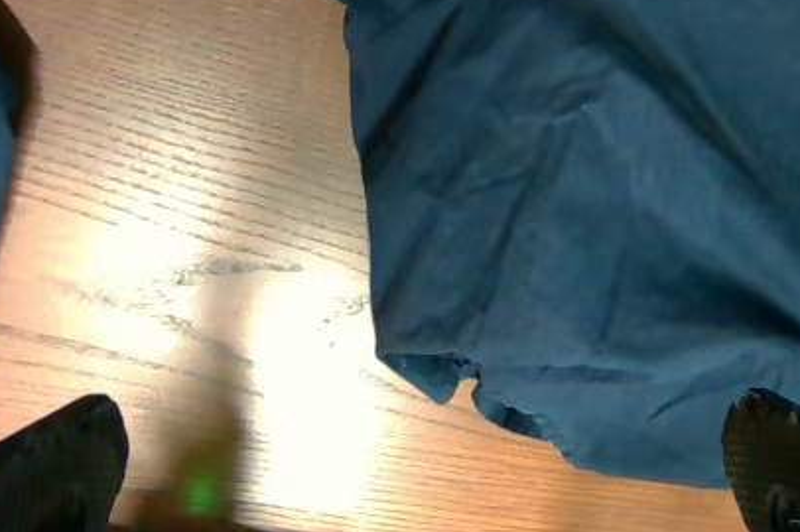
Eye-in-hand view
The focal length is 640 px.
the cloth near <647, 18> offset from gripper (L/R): Right 0.102 metres.
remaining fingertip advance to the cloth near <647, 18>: 0.231 metres.
